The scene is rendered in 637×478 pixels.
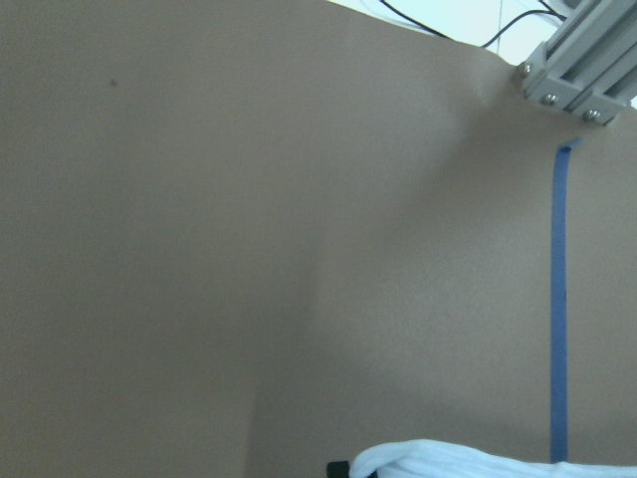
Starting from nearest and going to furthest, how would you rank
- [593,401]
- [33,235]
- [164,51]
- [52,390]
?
[52,390] → [33,235] → [593,401] → [164,51]

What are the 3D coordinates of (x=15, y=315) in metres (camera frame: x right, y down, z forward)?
(-0.134, 0.032, 0.203)

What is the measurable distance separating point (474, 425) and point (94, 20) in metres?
0.307

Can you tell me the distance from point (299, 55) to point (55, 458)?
0.252 meters

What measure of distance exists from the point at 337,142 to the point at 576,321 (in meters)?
0.172

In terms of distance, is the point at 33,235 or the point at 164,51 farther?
the point at 164,51

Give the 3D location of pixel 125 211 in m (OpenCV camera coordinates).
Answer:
(-0.097, -0.015, 0.232)

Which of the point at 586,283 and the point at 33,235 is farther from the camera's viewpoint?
the point at 586,283

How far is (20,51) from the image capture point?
0.830 ft

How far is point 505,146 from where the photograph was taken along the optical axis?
0.303 m

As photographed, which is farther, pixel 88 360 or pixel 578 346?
pixel 578 346

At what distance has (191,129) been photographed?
25.8cm

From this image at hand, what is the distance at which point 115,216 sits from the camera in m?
0.230

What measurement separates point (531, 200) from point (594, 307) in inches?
2.86

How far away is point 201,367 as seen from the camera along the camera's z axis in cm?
21.2

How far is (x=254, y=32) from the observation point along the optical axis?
0.965 ft

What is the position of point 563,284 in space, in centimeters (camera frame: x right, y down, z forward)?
(14.4, 2.5, 27.2)

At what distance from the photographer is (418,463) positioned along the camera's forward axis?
7.60 inches

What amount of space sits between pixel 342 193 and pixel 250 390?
118 mm

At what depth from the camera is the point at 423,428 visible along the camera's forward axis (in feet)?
0.733

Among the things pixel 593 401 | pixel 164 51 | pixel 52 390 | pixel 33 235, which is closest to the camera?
pixel 52 390

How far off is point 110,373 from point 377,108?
21.2 cm

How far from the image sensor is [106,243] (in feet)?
0.735
